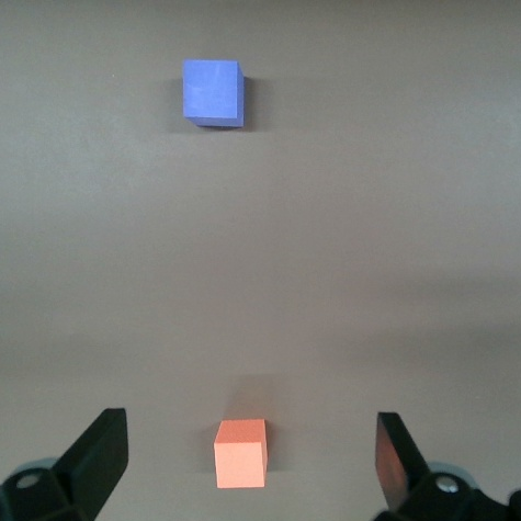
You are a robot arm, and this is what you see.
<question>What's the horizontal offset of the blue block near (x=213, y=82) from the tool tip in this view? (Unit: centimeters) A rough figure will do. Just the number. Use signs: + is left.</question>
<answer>6</answer>
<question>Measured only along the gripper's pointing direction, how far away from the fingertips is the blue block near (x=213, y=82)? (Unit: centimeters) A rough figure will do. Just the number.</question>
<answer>32</answer>
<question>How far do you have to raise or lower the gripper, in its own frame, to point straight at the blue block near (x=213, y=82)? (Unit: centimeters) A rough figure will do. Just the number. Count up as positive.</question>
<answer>22</answer>
